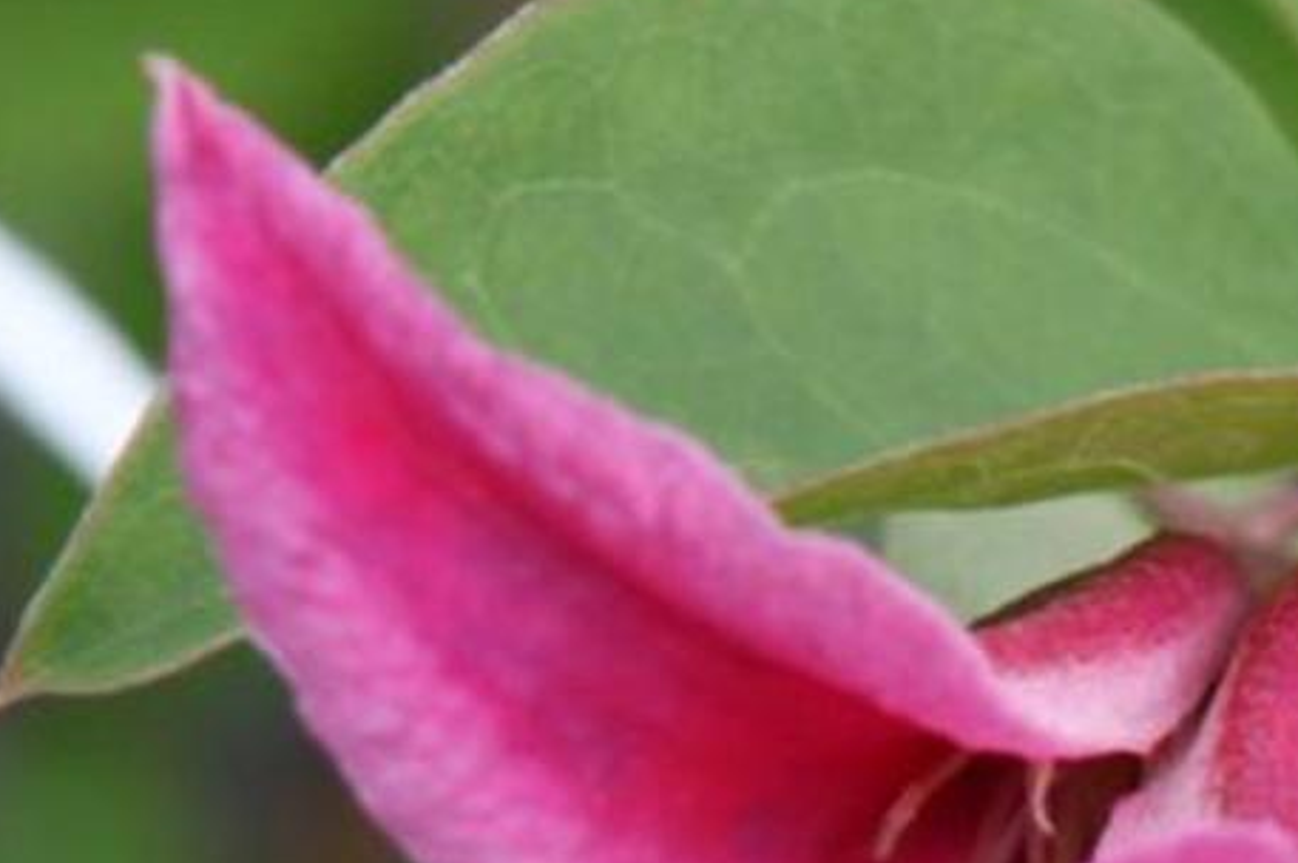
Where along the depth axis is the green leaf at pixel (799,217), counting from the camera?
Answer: ~24.2 centimeters
